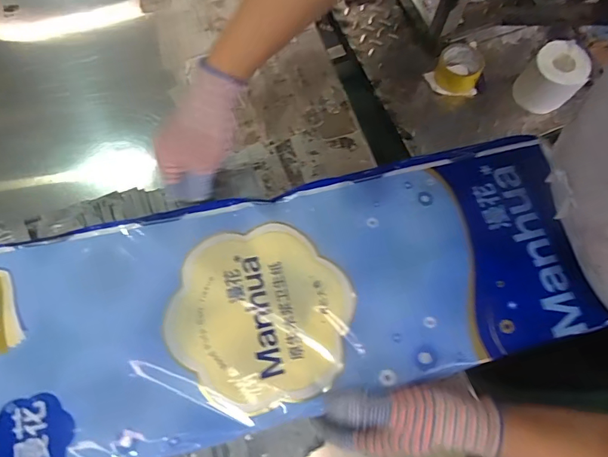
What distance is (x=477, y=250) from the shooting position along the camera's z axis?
0.417 m

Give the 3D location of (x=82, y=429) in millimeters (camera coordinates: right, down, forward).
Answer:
(-176, 160, 351)

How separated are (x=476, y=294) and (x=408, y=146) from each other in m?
0.557

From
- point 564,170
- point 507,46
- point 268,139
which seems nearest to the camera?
point 564,170

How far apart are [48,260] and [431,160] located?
1.230ft

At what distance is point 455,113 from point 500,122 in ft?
0.320

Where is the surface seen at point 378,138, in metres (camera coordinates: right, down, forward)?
(0.237, -0.286, 1.388)

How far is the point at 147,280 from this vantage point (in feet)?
1.268

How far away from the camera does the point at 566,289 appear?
1.350 feet

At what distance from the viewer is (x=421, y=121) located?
3.023ft

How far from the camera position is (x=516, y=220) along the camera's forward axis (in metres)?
0.431

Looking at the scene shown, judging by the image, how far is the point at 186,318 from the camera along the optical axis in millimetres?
379

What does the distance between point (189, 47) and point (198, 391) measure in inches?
18.23

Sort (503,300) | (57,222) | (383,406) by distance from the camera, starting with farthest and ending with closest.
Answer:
(57,222) → (503,300) → (383,406)

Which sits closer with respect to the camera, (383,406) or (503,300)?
(383,406)

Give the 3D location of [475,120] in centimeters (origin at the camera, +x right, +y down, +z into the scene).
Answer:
(36.7, -23.0, 92.8)

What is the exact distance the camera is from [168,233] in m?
0.404

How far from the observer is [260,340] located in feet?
1.239

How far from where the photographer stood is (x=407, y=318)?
1.285ft

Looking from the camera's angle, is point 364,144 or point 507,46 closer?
point 364,144

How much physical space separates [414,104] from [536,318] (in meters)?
0.643

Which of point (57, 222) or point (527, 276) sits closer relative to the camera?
point (527, 276)

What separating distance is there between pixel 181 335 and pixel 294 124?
31.9cm
